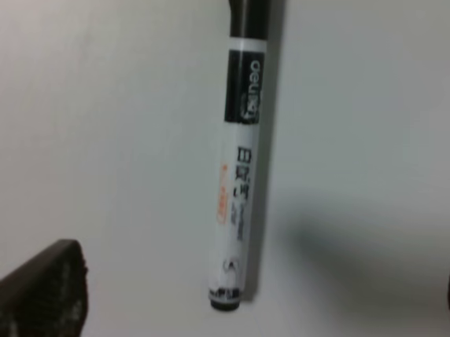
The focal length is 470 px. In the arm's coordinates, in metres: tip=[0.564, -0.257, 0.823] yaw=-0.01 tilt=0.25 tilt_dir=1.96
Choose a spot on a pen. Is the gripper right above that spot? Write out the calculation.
Pen: at (243, 141)
Spot straight below the gripper: (279, 191)
Error right in the image ≈ -0.014 m
Error up in the image ≈ 0.024 m
Image right, in the arm's axes = (cos(yaw), sin(yaw)) = (cos(-0.01), sin(-0.01)) = (1.000, -0.010)
Image up, in the arm's axes = (-sin(yaw), cos(yaw)) = (0.010, 1.000)
Move = error right × image right + error up × image up = -0.014 × (1.000, -0.010) + 0.024 × (0.010, 1.000) = (-0.014, 0.024) m
Target = tip + move = (0.564, -0.257) + (-0.014, 0.024) = (0.550, -0.233) m
Length of the move = √((-0.014)² + 0.024²) = 0.028 m
Lined up (within 0.02 m)? 0.028 ≥ 0.02, so no
